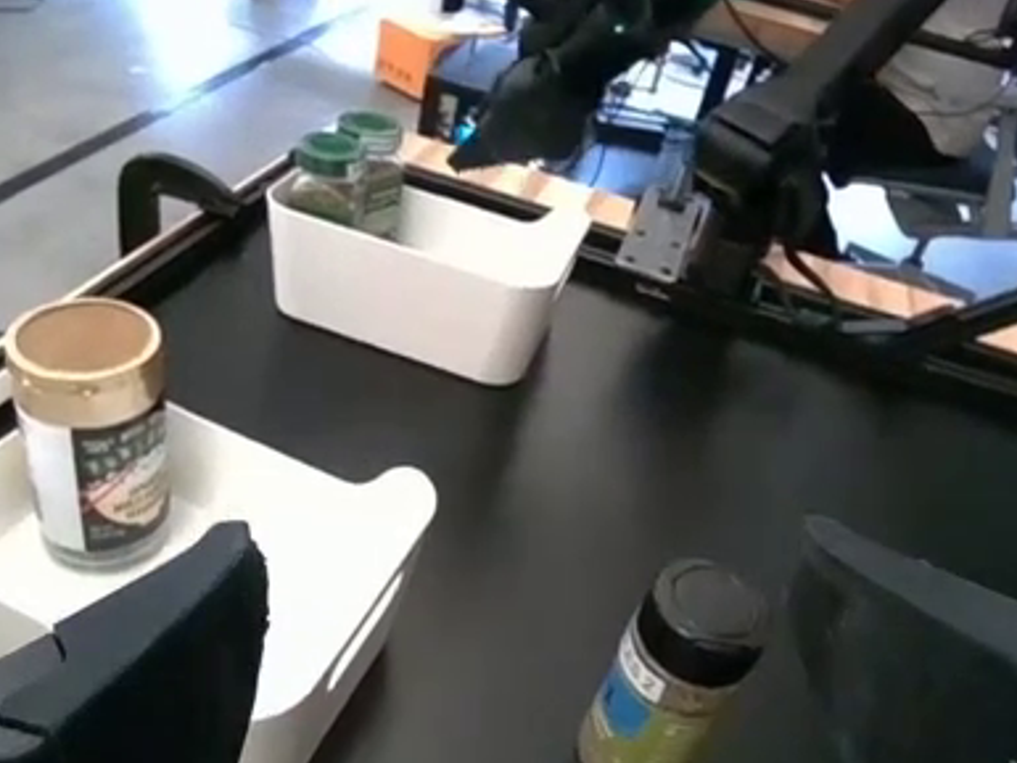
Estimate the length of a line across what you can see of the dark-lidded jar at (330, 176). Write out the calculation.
Physical span ≈ 4.4 cm
Endpoints: (296, 171), (361, 182)
Span in the image = sqrt((361 - 296)^2 + (182 - 171)^2) = 66 px
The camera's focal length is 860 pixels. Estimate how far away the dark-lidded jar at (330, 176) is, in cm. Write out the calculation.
Distance from the camera = focal length * physical span / span in the image = 860 * 4.4 / 66 = 57.3 cm
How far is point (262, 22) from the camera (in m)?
3.922
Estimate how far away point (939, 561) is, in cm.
50.2
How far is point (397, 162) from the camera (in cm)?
59.4
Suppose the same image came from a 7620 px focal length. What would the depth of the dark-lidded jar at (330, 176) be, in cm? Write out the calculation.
Distance from the camera = focal length * physical span / span in the image = 7620 * 4.4 / 66 = 508.0 cm
